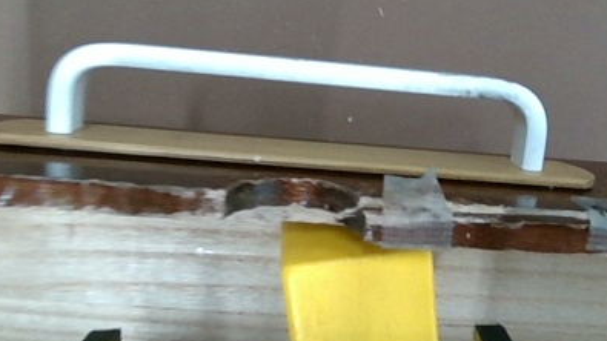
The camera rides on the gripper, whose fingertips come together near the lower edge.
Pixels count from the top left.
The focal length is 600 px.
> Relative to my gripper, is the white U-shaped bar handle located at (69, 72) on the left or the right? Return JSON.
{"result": "left"}
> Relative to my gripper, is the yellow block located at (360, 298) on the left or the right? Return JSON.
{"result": "right"}
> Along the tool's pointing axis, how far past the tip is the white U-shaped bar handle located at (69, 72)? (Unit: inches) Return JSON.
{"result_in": 1.3}
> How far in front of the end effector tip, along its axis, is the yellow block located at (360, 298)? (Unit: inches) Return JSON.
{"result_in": 1.0}
